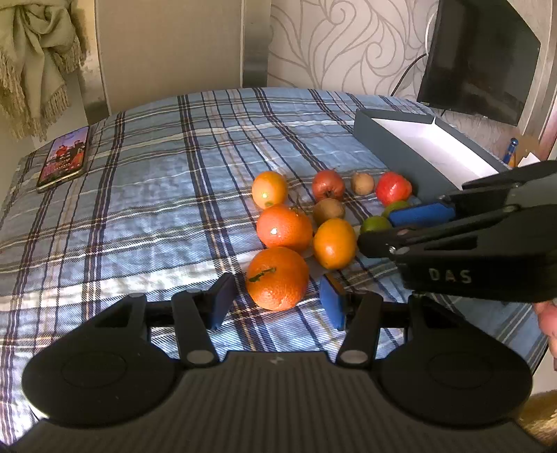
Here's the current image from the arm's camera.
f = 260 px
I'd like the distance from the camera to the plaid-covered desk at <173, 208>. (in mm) 215 millimeters.
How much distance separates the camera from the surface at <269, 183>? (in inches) 8.2 inches.
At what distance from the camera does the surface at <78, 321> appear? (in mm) 129 millimeters.
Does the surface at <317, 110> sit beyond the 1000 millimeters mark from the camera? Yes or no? No.
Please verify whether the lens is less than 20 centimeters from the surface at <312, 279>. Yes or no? Yes.
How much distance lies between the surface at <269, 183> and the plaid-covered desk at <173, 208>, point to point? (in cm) 8.6 centimeters.
